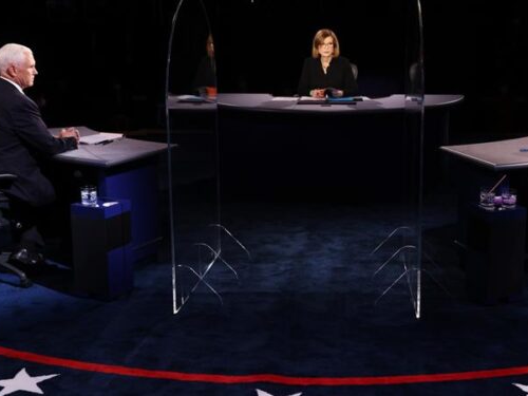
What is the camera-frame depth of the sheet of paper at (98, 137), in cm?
580.7
